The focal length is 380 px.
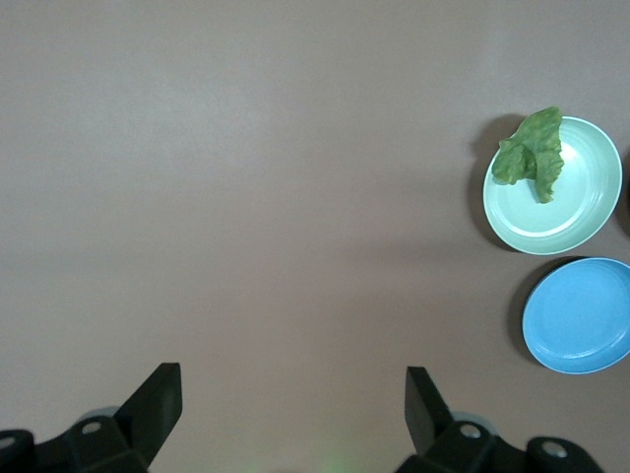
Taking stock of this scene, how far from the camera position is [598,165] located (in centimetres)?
54.7

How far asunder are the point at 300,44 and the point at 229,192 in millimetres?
230

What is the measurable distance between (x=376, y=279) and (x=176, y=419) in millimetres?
478

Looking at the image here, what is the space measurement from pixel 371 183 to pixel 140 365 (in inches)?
19.01

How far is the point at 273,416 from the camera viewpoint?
65.8 cm

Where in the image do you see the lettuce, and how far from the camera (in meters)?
(532,153), 0.535 meters

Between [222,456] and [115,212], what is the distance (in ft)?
1.51

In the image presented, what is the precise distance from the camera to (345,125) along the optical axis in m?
0.55

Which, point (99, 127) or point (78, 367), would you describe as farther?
point (78, 367)

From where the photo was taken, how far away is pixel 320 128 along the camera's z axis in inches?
21.59

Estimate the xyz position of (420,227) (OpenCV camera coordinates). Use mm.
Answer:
(156, -21, 581)

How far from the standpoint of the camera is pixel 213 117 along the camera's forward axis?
545 millimetres

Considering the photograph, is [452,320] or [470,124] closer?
[470,124]

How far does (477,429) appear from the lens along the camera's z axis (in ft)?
0.35

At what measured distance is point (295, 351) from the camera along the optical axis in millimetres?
630

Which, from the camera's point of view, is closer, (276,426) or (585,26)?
(585,26)

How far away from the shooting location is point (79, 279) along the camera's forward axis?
60.1cm

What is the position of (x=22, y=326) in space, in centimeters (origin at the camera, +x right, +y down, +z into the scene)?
(-48.5, 14.1, 62.0)
